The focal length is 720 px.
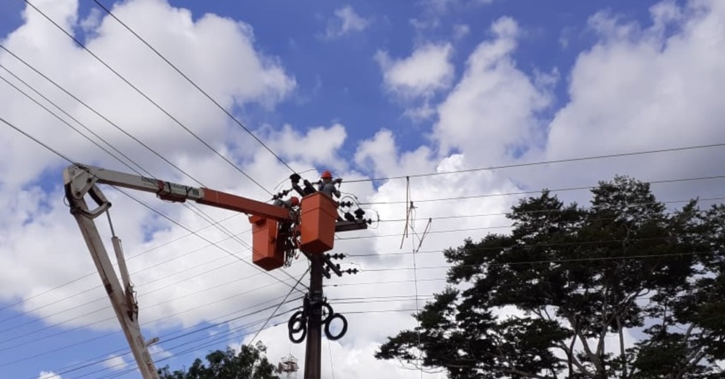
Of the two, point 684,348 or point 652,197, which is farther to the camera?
point 652,197

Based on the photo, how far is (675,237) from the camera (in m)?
29.2

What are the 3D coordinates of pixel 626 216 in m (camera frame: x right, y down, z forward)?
(11.44, 1.16, 31.61)

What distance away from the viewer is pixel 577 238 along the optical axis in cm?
2946

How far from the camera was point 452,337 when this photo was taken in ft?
98.2

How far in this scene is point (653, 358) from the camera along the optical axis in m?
26.0

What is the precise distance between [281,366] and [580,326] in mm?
15718

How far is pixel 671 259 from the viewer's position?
2886 cm

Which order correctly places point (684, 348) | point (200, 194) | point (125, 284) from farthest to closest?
point (684, 348), point (200, 194), point (125, 284)

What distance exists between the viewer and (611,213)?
1253 inches

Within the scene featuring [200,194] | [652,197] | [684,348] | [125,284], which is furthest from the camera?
[652,197]

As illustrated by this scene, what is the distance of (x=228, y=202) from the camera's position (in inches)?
560

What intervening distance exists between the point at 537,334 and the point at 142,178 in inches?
763

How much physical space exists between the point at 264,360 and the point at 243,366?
1132 mm

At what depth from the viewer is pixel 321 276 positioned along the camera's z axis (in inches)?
597

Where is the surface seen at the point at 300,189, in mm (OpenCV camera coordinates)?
(-1332, 9, 15269)

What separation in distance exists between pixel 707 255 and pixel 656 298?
280 cm

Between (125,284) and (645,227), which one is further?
(645,227)

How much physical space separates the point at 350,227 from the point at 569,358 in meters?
17.4

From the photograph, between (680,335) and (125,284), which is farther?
(680,335)

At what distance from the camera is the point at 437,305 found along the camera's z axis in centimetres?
3037

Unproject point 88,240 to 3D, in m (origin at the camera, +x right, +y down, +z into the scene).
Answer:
(-4.47, 0.83, 11.56)

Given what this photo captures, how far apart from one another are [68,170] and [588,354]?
79.8 feet
